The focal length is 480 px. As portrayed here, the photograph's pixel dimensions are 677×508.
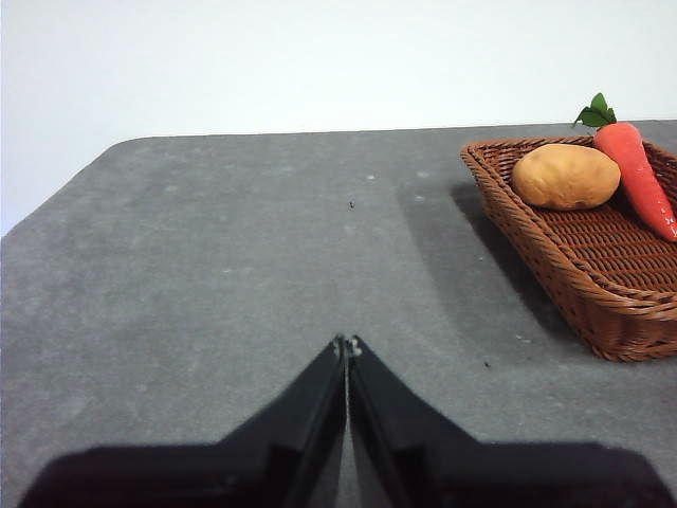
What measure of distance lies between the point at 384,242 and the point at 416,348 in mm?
146

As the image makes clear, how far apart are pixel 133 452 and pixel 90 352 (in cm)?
30.8

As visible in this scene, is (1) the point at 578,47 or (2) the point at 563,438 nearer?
(2) the point at 563,438

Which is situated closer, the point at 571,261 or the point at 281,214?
the point at 571,261

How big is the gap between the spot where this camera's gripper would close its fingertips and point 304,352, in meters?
0.20

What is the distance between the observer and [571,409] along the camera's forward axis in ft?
0.92

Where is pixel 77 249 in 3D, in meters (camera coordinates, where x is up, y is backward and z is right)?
(0.005, -0.446, -0.248)

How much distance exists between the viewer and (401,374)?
0.997 feet

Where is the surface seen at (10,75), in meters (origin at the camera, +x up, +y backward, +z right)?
(0.255, -0.682, -0.478)

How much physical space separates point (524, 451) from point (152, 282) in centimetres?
38.5

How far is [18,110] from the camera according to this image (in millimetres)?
705

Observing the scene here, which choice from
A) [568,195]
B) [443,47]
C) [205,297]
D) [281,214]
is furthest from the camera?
[443,47]

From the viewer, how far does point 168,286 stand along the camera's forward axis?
1.284 ft

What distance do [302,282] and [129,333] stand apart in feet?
0.43

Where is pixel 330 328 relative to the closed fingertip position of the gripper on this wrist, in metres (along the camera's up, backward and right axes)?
(-0.026, -0.210, -0.011)

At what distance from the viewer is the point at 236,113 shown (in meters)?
0.73

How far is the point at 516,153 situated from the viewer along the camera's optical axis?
0.51 meters

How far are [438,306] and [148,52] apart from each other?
57.4cm

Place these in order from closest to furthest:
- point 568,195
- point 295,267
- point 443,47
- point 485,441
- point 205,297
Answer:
point 485,441
point 205,297
point 295,267
point 568,195
point 443,47

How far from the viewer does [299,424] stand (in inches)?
3.32

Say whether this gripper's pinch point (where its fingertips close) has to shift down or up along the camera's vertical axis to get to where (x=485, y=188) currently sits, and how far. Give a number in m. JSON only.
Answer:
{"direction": "up", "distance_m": 0.085}

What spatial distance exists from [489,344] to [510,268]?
0.337ft

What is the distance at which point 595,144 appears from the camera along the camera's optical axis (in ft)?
1.62

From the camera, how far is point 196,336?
33.8 centimetres

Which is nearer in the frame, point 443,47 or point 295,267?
point 295,267

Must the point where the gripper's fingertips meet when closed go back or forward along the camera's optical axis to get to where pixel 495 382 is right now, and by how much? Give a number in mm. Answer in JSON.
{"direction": "forward", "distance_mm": 165}

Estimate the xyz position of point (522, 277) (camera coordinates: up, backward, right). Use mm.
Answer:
(-19, -396, 144)
